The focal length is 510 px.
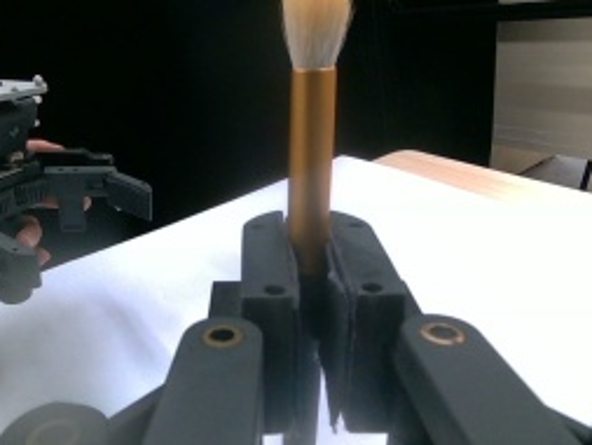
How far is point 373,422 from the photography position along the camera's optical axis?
81 mm

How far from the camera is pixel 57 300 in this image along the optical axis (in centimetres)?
46.5

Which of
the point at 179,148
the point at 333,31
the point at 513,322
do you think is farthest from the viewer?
the point at 179,148

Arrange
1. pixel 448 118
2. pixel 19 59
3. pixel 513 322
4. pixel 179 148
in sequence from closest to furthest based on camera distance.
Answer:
pixel 513 322, pixel 19 59, pixel 179 148, pixel 448 118

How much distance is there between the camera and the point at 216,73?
4.419ft

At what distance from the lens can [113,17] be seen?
45.91 inches

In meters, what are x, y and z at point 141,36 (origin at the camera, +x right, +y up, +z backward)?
(-0.376, 0.453, -1.211)

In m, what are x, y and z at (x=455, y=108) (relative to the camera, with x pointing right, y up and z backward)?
(0.434, 0.312, -1.432)

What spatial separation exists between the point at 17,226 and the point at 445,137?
4.389 feet

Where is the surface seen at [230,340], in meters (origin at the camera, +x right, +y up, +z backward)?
(-0.009, -0.016, -0.068)

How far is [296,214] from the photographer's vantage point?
9.5 cm

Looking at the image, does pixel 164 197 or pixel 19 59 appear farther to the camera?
pixel 164 197

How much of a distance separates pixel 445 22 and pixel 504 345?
47.85 inches

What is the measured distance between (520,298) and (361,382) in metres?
0.32

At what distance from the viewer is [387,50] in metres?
1.55

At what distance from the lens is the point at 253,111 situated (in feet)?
4.72

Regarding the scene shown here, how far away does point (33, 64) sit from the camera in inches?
42.86

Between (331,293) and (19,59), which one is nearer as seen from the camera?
(331,293)

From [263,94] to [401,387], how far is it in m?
1.43

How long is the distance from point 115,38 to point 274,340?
126.3cm

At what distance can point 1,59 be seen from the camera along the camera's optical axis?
3.447 feet

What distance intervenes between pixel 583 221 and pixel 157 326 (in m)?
0.39

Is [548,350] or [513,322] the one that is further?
[513,322]
